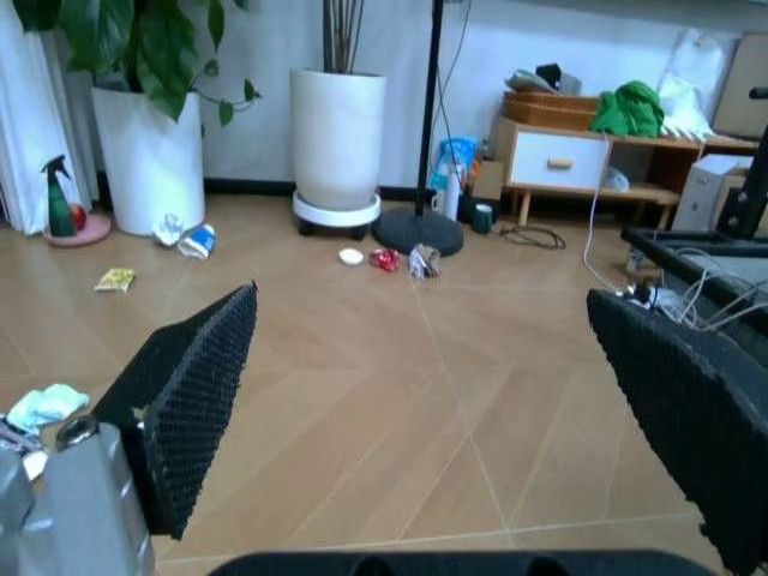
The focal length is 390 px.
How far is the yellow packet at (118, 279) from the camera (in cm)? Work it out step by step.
True size ≈ 9.5 cm
Opposite edges: (101, 279), (132, 280)
Size in the image = √((132 − 101)² + (280 − 279)²) = 31 px
Depth = focal length × true size / size in the image = 390 × 9.5 / 31 = 119.5 cm
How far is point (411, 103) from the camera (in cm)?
202.4
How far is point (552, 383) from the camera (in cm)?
106.0
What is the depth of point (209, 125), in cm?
193.8
